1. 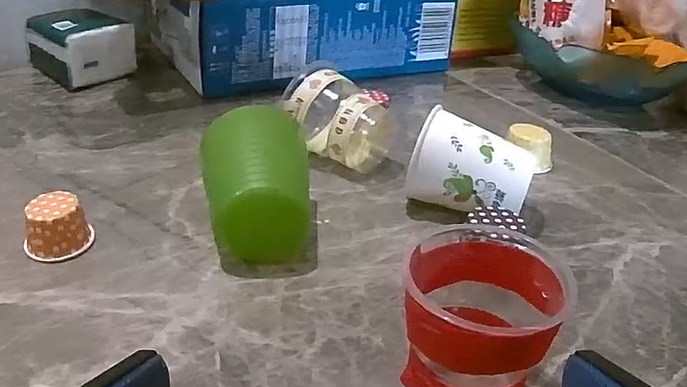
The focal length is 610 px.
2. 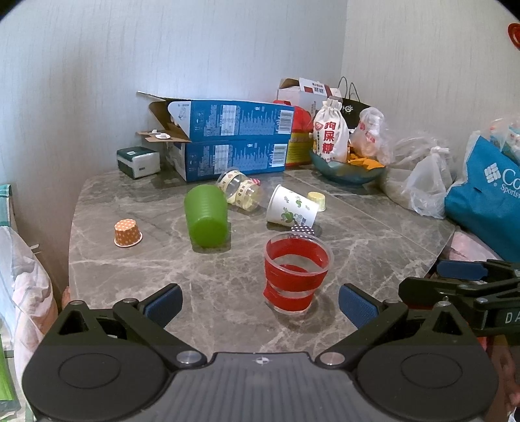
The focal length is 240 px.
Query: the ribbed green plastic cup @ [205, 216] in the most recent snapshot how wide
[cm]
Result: 6.1 cm
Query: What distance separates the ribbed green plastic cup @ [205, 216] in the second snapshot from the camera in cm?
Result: 33.2 cm
